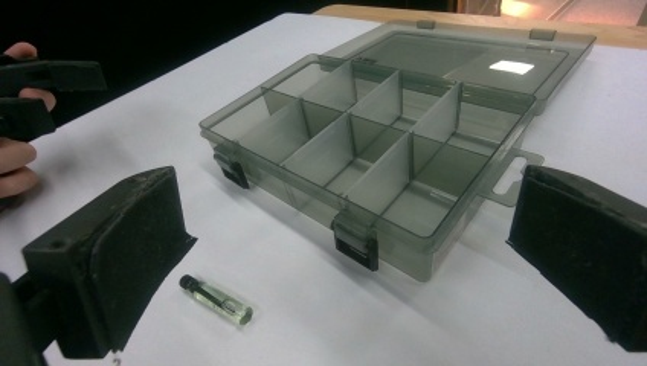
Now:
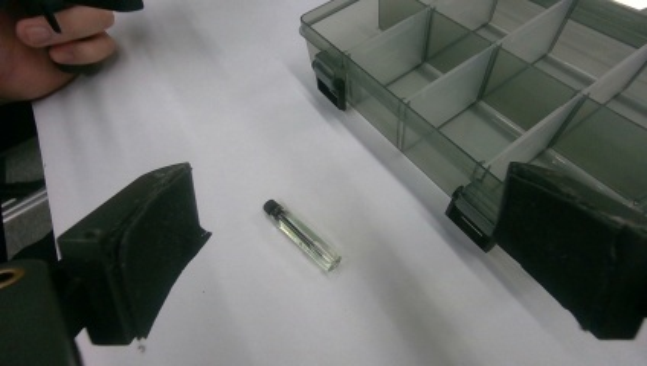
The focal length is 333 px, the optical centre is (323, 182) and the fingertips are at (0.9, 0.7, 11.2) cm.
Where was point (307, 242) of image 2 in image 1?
[220, 304]
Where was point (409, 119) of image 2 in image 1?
[289, 179]
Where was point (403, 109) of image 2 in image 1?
[282, 171]
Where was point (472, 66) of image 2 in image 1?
[333, 131]
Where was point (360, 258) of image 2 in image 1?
[271, 306]
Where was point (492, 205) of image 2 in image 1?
[360, 227]
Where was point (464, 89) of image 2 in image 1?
[336, 149]
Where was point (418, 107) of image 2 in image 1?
[295, 168]
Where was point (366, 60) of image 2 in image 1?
[254, 143]
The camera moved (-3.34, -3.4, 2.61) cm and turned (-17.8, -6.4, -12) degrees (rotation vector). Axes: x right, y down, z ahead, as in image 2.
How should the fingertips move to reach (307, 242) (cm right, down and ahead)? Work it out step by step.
Same point in image 1: (220, 304)
Lens distortion: small
Corrected for the turn = (220, 304) rotated by (17.8, 6.4, 12) degrees = (253, 176)
Disparity in y = 176 - 242 = -66 px
Pixels from centre = 176 - 182 = -6 px
Depth = (focal length * move down - pixels from centre * move ahead) / disparity = (333 * (-3.4) - (-6) * 2.61) / (-66) = (-1132.2 - (-15.66)) / (-66) = -1116.54 / (-66) = 16.9 cm
Right of the camera = (x - centre x) * depth / focal length = (307 - 323) * 16.9 / 333 = -0.8 cm
Down from the camera = (y - centre y) * depth / focal length = (242 - 182) * 16.9 / 333 = 3.0 cm
Offset = (right, down, depth) - fingertips = (-0.8, 3.0, 16.9) - (0.9, 0.7, 11.2) = (-1.7, 2.3, 5.7) cm
Between the fingers? no
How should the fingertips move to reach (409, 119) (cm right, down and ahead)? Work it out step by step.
Same point in image 1: (289, 179)
Lens distortion: small
Corrected for the turn = (289, 179) rotated by (17.8, 6.4, 12) degrees = (338, 69)
Disparity in x = 338 - 409 = -71 px
Pixels from centre = 338 - 323 = 15 px
Depth = (focal length * move right - pixels from centre * move ahead) / disparity = (333 * (-3.34) - 15 * 2.61) / (-71) = (-1112.22 - 39.15) / (-71) = -1151.37 / (-71) = 16.2 cm
Right of the camera = (x - centre x) * depth / focal length = (409 - 323) * 16.2 / 333 = 4.2 cm
Down from the camera = (y - centre y) * depth / focal length = (119 - 182) * 16.2 / 333 = -3.1 cm
Offset = (right, down, depth) - fingertips = (4.2, -3.1, 16.2) - (0.9, 0.7, 11.2) = (3.3, -3.8, 5.0) cm
Between the fingers? no
